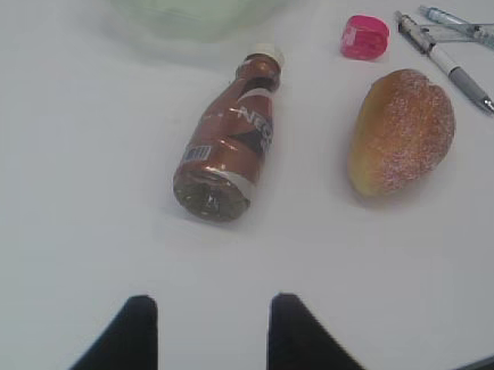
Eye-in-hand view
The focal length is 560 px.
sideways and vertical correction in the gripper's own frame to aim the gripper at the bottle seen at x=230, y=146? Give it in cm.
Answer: Move the gripper 1.5cm right and 4.0cm down.
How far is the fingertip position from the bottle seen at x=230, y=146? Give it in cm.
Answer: About 27.7cm from the bottle seen at x=230, y=146.
